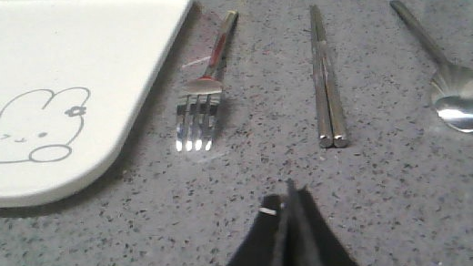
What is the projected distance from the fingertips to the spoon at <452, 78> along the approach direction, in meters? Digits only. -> 0.148
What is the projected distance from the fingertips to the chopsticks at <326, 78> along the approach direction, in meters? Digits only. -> 0.165
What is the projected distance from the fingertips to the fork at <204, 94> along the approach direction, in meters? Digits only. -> 0.134
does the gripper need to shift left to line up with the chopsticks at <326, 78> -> nope
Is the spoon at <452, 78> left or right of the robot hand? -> right
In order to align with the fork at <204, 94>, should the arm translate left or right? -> left
